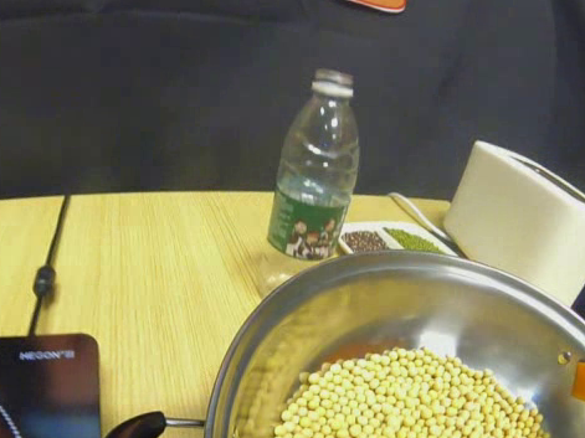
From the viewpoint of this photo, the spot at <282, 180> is 31.9 centimetres away.
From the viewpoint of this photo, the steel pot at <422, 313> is 25.7 centimetres away.
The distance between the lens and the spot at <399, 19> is 57.8 centimetres.
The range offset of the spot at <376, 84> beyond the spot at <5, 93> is 21.5 centimetres.
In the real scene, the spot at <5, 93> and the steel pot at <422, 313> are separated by 57.1 centimetres, point to point.
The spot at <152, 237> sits 43.8 centimetres from the camera.
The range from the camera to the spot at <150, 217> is 48.5 centimetres.
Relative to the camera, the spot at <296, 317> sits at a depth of 19.6 centimetres.
